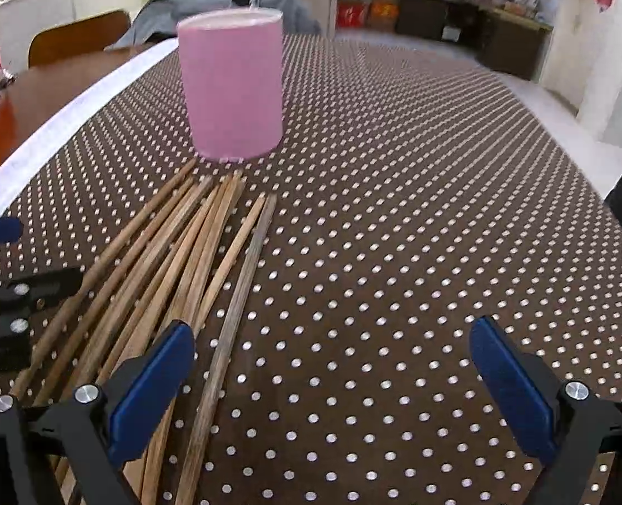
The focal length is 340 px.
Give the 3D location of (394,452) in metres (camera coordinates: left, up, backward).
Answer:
(-0.035, -0.087, -0.129)

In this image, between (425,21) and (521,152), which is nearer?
(521,152)

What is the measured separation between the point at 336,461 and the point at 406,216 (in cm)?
16.3

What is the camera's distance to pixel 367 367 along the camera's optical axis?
0.158 meters

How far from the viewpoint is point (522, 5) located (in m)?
2.547

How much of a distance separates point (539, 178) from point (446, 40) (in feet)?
14.556

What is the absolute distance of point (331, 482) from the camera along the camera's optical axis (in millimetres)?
120

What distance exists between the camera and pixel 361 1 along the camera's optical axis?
11.742 ft

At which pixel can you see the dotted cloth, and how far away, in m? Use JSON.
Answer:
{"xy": [414, 214], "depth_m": 0.231}

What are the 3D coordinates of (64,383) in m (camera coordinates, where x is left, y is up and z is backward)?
(0.123, -0.068, -0.130)

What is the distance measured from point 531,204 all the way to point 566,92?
3575mm

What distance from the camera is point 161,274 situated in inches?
7.10

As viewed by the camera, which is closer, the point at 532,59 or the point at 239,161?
the point at 239,161

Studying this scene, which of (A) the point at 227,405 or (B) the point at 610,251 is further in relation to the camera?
(B) the point at 610,251

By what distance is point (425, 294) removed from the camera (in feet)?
0.609

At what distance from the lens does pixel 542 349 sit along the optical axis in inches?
6.23

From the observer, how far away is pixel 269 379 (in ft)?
0.498

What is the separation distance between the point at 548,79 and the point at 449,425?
388.0 centimetres
